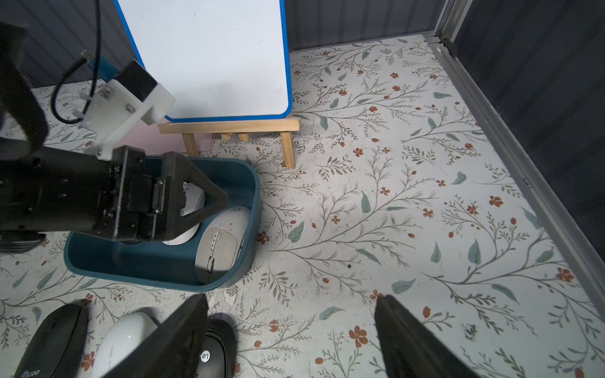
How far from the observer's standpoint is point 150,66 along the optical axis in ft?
0.946

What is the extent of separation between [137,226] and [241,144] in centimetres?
26.9

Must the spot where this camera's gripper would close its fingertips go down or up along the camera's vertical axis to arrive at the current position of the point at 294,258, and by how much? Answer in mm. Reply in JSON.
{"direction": "down", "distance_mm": 44}

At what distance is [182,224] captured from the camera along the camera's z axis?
7.03 inches

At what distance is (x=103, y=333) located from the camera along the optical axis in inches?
10.89

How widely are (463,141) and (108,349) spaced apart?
22.12 inches

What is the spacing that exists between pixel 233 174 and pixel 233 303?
0.544 feet

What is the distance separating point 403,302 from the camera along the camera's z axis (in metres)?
0.253

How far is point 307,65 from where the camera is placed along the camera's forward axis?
0.516 m

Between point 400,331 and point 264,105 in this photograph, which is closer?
point 400,331

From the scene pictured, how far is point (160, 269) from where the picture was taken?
305 mm

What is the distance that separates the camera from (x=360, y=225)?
0.305m

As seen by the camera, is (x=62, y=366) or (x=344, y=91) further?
(x=344, y=91)

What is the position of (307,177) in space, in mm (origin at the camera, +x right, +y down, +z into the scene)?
(23, -13, 357)

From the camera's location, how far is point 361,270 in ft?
0.905

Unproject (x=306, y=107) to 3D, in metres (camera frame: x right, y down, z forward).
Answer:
(0.027, -0.150, 0.440)

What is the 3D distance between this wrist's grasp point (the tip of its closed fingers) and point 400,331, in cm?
4.3

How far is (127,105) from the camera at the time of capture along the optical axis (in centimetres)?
18.6

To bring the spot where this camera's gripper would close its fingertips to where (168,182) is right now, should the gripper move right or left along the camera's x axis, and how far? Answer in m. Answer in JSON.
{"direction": "left", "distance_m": 0.100}

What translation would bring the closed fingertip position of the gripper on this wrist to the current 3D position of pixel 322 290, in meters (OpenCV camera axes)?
(0.037, 0.074, 0.175)

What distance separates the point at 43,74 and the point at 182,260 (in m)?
0.738

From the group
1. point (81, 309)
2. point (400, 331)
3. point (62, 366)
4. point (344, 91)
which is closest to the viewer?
point (400, 331)

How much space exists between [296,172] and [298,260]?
13.7cm

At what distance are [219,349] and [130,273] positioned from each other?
177 mm

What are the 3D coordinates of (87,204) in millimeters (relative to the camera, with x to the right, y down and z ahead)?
(-145, 13, 149)

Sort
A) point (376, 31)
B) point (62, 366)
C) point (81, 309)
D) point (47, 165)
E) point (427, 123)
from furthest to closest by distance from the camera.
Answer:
1. point (376, 31)
2. point (427, 123)
3. point (81, 309)
4. point (62, 366)
5. point (47, 165)

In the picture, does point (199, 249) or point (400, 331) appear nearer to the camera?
point (400, 331)
